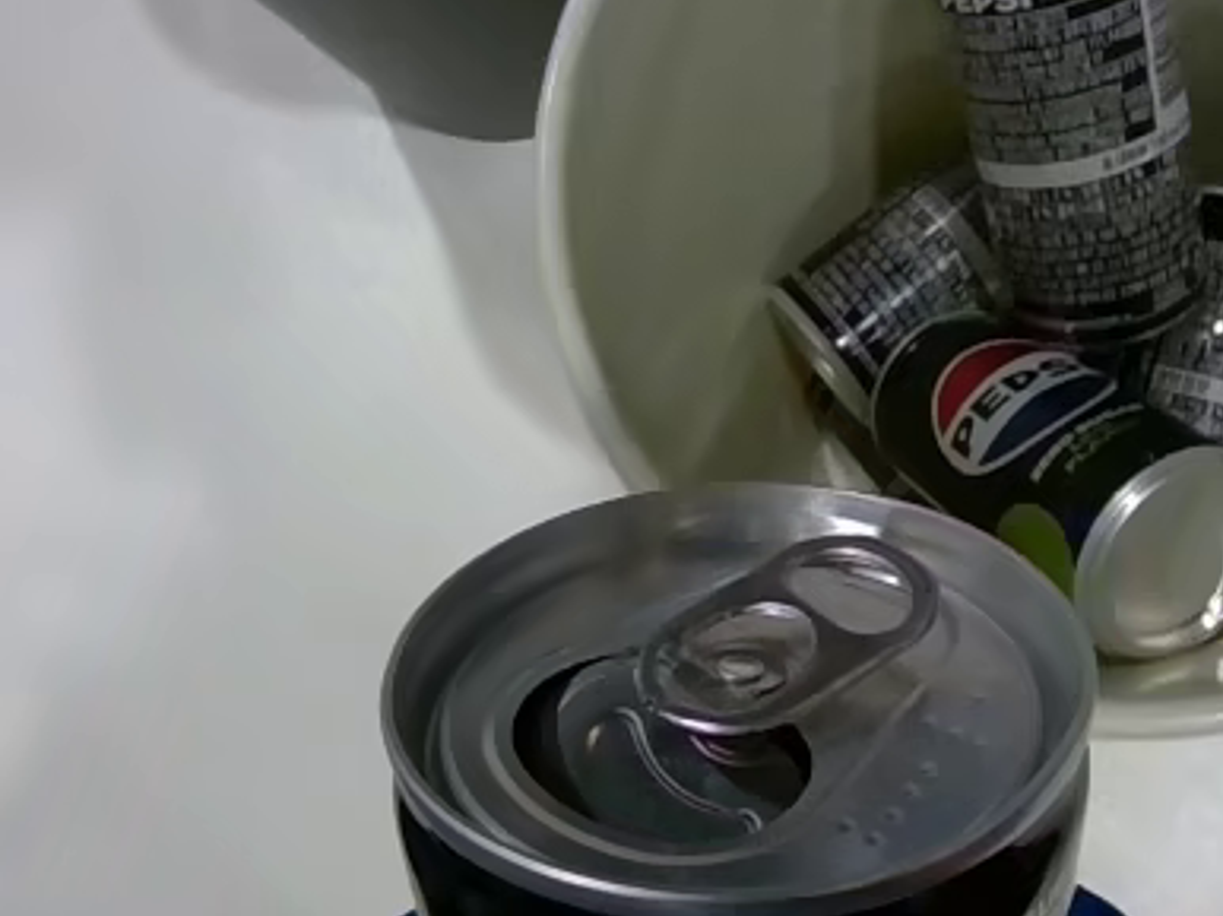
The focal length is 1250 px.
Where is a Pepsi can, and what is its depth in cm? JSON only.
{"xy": [1059, 7], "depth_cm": 27.5}
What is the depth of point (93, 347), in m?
0.504
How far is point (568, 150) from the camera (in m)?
0.233
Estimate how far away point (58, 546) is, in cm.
49.1
